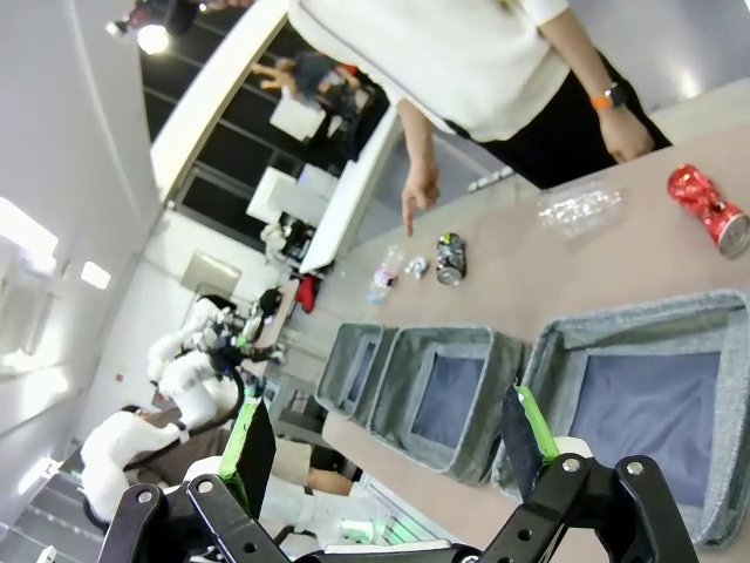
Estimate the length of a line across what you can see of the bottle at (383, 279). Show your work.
Physical span ≈ 17.6 cm
Edge pixels: (371, 303), (401, 247)
Apparent span = sqrt((401 - 371)^2 + (303 - 247)^2) = 64 px
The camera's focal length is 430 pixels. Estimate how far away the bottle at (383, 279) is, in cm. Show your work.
Depth = focal length * physical span / apparent span = 430 * 17.6 / 64 = 118.3 cm
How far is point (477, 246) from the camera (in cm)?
86.1
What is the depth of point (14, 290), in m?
2.233
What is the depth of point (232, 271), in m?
6.182
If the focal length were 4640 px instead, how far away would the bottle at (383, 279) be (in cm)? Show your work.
Depth = focal length * physical span / apparent span = 4640 * 17.6 / 64 = 1276.0 cm
